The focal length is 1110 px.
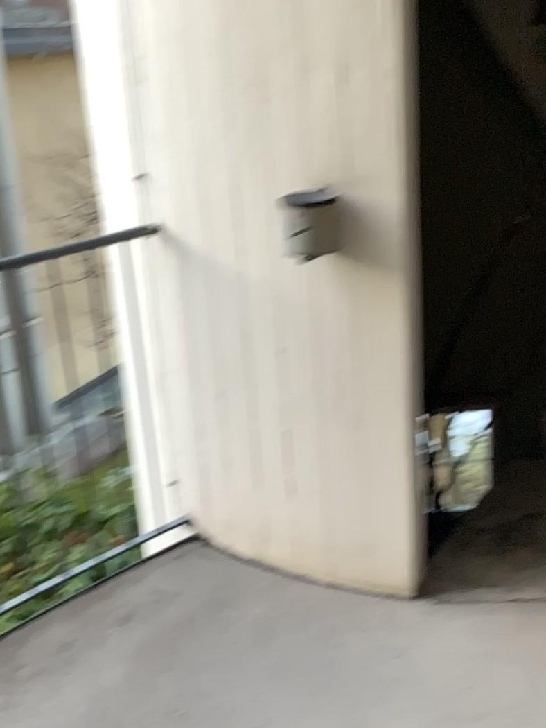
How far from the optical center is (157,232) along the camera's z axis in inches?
136

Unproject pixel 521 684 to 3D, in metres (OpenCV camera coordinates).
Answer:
(0.61, 0.78, 2.67)

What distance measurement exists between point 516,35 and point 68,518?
259cm

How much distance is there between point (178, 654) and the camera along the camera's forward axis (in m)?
2.90

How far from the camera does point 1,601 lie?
309 cm

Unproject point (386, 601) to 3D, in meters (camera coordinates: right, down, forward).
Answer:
(0.32, 0.68, 3.12)

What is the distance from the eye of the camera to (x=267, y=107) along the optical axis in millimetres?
2993

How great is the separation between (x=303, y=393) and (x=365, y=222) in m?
0.55

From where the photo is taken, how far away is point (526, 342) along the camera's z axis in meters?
4.07

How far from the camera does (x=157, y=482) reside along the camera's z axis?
3.88 m

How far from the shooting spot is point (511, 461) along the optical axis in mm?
4156

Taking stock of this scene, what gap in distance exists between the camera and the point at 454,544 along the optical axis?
3.46 m

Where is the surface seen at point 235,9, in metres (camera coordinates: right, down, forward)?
(-0.10, -0.92, 2.98)

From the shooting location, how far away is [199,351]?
11.2 ft
